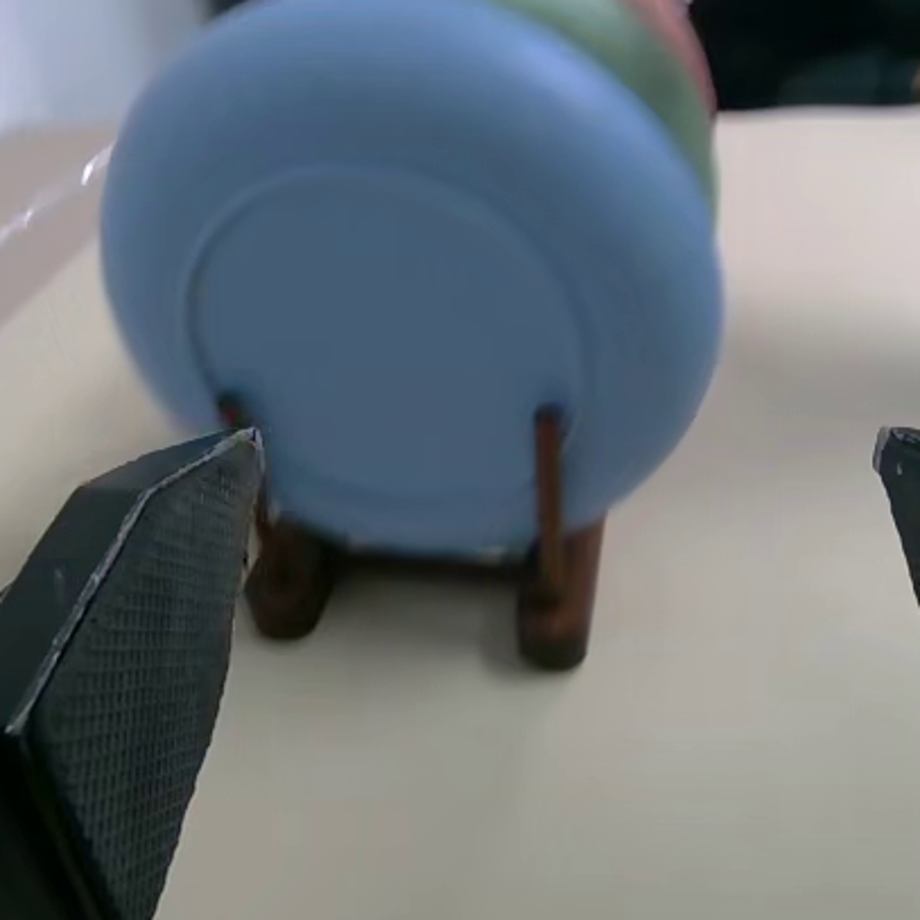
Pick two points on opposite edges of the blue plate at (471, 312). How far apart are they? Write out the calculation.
Actual span ≈ 17.5 cm
Opposite edges: (176, 59), (653, 469)
Span in pixels = sqrt((653 - 176)^2 + (469 - 59)^2) = 629 px
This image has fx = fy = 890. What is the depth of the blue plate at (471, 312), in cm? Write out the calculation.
Depth = focal length * actual span / span in pixels = 890 * 17.5 / 629 = 24.8 cm
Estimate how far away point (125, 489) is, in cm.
7.6
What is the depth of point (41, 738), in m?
0.057
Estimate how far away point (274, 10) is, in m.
0.216
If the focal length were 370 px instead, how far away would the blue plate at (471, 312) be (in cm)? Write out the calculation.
Depth = focal length * actual span / span in pixels = 370 * 17.5 / 629 = 10.3 cm
